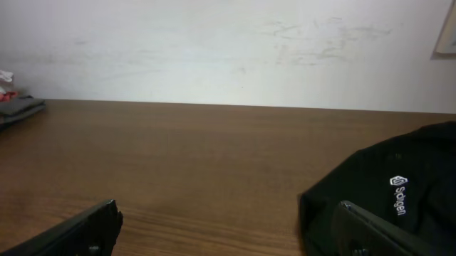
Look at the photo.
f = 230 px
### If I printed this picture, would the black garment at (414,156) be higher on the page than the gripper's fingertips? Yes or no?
Yes.

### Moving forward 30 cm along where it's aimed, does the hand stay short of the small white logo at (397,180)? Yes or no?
no

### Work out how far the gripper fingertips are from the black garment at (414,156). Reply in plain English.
Straight-line range from the fingertips to the black garment at (414,156): 41.3 cm.

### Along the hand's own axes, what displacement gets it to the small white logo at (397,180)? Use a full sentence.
Move the gripper 25.2 cm to the right, 14.1 cm down and 20.4 cm forward.

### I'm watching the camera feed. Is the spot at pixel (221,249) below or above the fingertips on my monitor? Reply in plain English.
The spot at pixel (221,249) appears below the fingertips in the picture.

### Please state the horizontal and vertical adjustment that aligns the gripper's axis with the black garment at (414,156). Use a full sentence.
The gripper should go 30.4 cm to the right and 12.7 cm down.

